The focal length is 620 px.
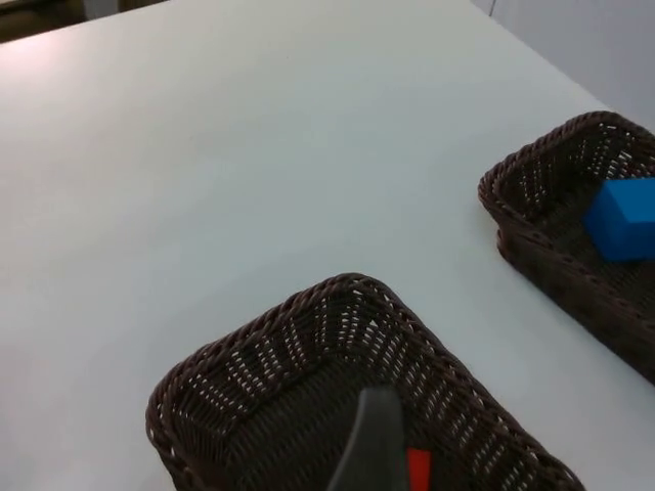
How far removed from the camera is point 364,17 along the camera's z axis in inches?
31.32

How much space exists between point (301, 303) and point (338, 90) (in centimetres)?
34.1

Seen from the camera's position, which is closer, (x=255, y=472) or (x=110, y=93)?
(x=255, y=472)

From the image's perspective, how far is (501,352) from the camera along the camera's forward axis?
0.504m

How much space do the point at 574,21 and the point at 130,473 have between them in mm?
645

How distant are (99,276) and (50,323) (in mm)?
55

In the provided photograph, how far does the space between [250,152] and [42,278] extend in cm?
22.9

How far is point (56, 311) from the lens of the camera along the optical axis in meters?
0.502

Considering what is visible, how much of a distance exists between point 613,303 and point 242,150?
37.0 centimetres

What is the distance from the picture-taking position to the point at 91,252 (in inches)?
21.28

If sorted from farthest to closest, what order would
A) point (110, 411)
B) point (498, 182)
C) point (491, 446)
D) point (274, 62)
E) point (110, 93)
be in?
point (274, 62) → point (110, 93) → point (498, 182) → point (110, 411) → point (491, 446)

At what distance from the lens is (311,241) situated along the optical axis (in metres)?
0.563

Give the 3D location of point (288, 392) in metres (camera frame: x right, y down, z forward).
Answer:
(-0.028, 0.096, 0.460)

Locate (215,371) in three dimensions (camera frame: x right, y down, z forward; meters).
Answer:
(-0.075, 0.074, 0.422)

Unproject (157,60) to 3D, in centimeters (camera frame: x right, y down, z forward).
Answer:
(-19.2, -23.0, 71.3)

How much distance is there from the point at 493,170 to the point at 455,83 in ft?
0.767

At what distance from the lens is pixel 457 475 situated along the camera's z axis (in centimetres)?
42.7

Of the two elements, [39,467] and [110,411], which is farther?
[110,411]

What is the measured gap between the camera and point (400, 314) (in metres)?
0.448

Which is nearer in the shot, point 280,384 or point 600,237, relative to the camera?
point 280,384

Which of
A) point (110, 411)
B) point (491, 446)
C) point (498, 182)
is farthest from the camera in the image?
point (498, 182)

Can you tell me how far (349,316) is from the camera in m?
0.469

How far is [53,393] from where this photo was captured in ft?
1.505
